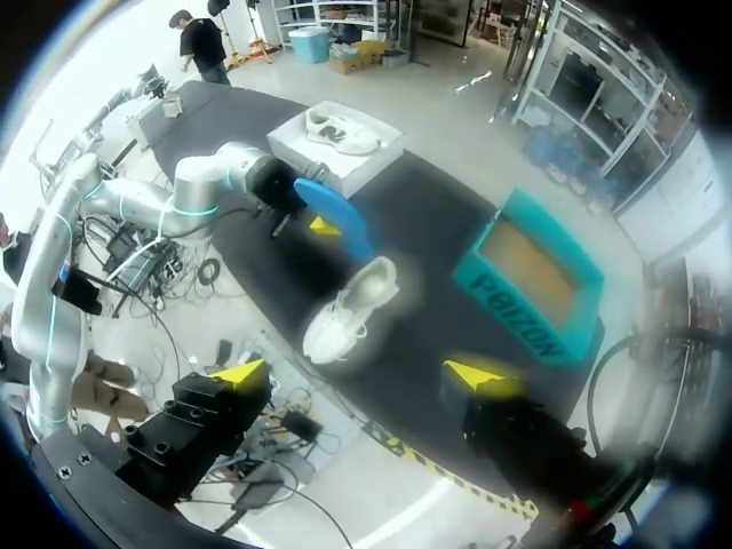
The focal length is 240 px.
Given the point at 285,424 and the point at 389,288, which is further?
the point at 285,424

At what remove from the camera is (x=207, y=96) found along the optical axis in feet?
3.596

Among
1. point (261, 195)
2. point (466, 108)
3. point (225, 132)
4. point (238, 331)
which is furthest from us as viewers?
point (466, 108)

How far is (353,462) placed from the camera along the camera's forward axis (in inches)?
40.92

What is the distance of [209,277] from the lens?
4.827 ft

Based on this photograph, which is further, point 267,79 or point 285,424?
point 267,79

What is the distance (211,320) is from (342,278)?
1237 mm

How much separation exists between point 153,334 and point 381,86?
3387mm

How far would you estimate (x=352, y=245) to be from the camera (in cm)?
36.0

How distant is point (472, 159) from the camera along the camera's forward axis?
5.782 feet

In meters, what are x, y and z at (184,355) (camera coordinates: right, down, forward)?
(-1.209, 0.542, 1.301)

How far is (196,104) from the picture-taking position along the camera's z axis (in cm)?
107.8

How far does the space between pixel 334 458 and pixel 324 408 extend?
11.84 inches

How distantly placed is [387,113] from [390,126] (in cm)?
174.4

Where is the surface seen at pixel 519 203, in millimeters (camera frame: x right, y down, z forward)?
(460, -212, 552)

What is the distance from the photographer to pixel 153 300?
1.414m

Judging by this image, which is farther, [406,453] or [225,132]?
[406,453]

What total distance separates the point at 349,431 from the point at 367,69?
383.4cm

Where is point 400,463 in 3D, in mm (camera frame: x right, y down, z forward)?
(236, 1034, 1030)

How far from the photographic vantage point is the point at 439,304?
23.06 inches

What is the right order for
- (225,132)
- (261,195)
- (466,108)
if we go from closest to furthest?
1. (261,195)
2. (225,132)
3. (466,108)

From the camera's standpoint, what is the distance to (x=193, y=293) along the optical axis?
4.730 ft

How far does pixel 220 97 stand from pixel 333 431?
210.5cm
